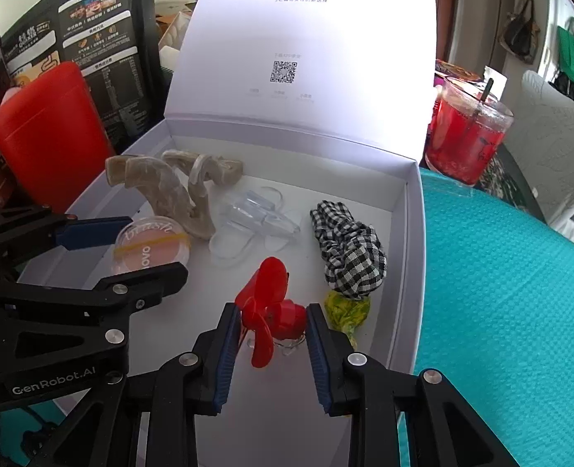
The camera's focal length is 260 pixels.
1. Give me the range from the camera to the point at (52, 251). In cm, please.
12.0cm.
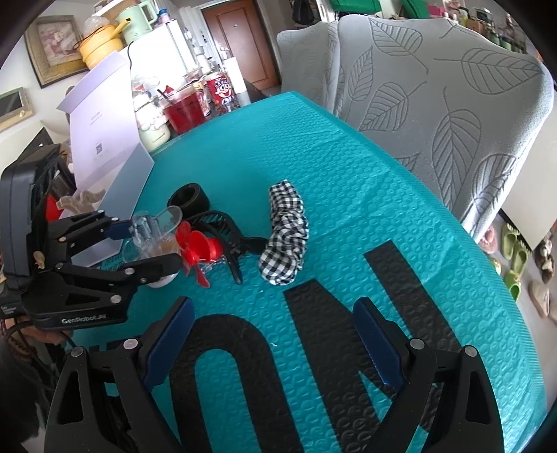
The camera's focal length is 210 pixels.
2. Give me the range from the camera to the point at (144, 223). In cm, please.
16.3cm.
